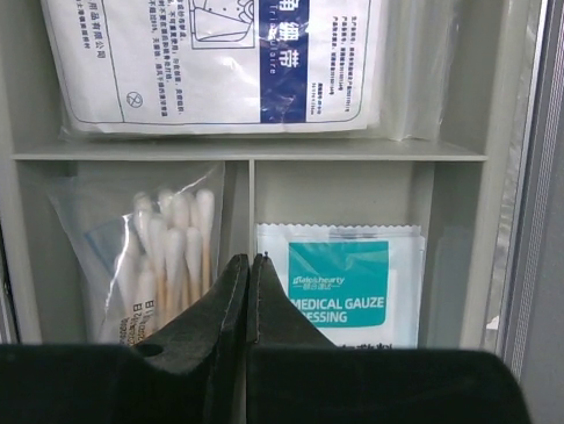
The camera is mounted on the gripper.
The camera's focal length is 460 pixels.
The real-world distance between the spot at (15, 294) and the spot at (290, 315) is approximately 87mm.
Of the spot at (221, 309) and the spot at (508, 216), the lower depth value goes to the spot at (221, 309).
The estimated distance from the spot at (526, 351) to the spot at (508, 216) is 50mm.
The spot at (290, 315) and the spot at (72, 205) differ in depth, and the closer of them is the spot at (290, 315).
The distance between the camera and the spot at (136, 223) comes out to 137mm.
